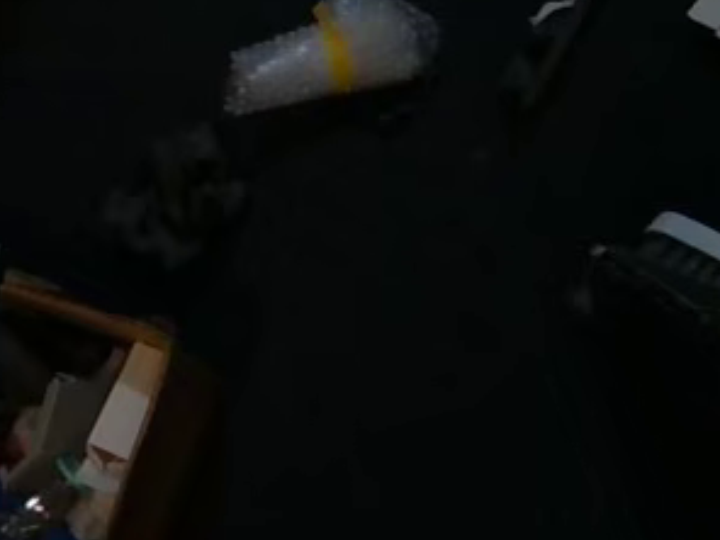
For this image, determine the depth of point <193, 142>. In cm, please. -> 56.6 centimeters
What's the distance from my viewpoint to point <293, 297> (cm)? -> 58.2 centimeters
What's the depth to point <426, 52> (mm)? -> 598 millimeters
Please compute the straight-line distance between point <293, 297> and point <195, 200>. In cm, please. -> 8.2 centimeters
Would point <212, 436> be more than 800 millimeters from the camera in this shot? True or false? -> False
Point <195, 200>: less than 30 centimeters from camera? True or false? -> False
